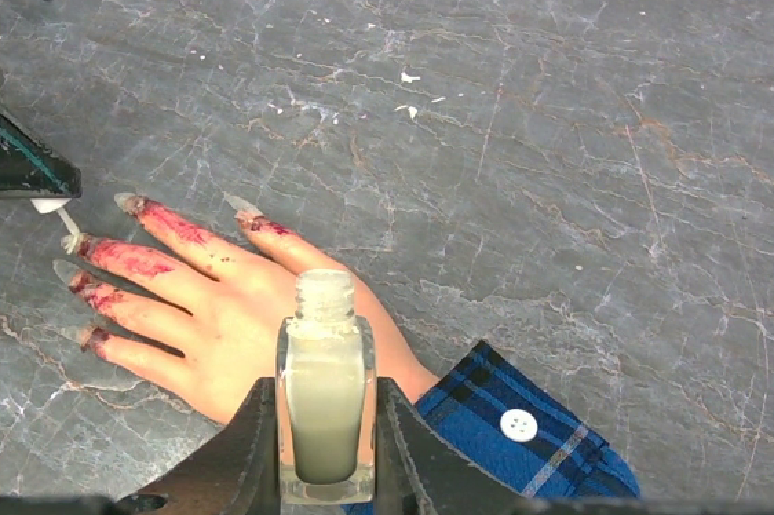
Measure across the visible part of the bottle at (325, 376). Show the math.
Real span ≈ 5.7 cm
Endpoints: (325, 269), (325, 503)
Span in pixels = 503 − 269 = 234 px
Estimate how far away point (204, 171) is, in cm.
30.7
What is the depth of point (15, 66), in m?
0.336
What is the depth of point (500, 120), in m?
0.322
